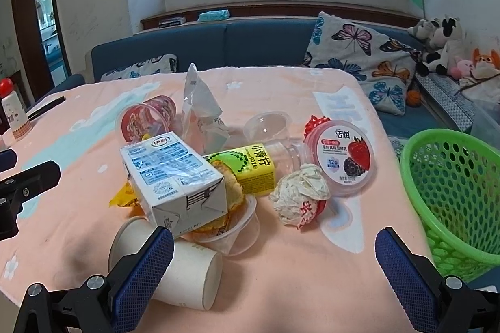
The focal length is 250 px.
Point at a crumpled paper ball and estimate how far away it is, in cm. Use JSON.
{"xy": [303, 193], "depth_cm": 23.0}
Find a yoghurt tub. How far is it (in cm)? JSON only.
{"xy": [347, 157], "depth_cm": 28.5}
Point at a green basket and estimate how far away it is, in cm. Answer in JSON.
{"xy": [471, 197], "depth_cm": 38.5}
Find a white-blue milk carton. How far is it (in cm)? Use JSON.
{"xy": [175, 177], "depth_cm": 18.2}
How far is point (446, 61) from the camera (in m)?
0.98
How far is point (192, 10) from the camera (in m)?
1.47
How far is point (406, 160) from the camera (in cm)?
31.5
